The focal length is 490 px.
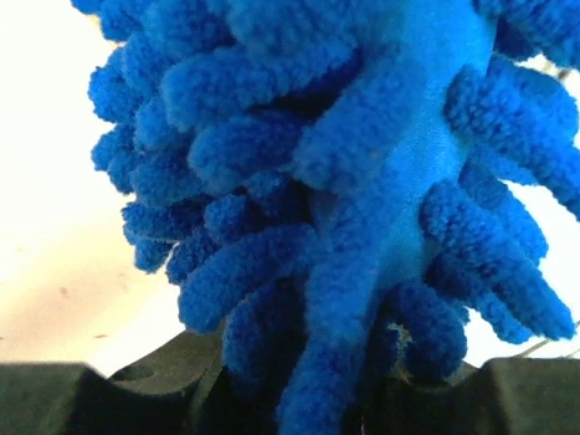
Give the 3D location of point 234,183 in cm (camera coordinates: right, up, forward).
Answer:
(-0.9, 0.5, 7.7)

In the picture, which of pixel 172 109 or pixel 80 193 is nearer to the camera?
pixel 172 109

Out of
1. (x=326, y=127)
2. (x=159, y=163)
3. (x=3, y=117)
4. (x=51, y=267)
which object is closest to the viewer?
(x=326, y=127)

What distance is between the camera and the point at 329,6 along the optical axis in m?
0.063

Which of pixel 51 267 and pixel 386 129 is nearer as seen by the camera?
pixel 386 129

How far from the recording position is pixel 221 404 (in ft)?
0.235

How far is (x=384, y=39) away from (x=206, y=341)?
61 mm

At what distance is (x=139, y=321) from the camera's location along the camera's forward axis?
1.448ft

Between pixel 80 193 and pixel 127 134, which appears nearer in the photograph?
pixel 127 134

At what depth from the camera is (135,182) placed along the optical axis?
0.090 m

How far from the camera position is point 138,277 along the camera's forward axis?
1.471 ft

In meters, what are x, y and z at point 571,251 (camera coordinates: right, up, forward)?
(0.244, -0.030, 0.410)

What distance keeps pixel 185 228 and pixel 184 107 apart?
0.103 feet

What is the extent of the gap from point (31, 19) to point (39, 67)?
0.183ft

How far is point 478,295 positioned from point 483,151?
0.026 metres

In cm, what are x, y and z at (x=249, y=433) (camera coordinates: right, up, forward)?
(-0.8, -4.1, 9.3)

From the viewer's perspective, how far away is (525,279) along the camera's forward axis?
3.09 inches

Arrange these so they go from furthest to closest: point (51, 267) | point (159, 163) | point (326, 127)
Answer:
point (51, 267)
point (159, 163)
point (326, 127)

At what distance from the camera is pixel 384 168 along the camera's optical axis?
0.074 metres

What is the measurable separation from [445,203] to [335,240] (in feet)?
0.066

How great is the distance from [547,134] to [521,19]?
1.8cm

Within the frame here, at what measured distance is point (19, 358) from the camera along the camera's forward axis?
447 mm

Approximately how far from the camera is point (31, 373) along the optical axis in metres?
0.035
